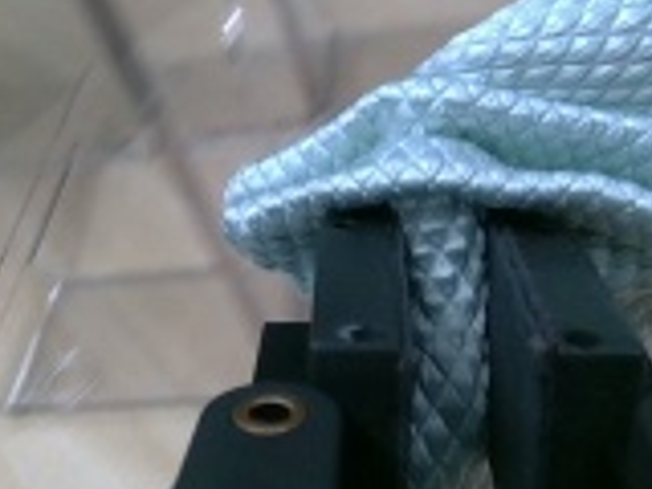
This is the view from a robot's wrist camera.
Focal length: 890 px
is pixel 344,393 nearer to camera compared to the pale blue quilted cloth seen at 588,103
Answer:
Yes
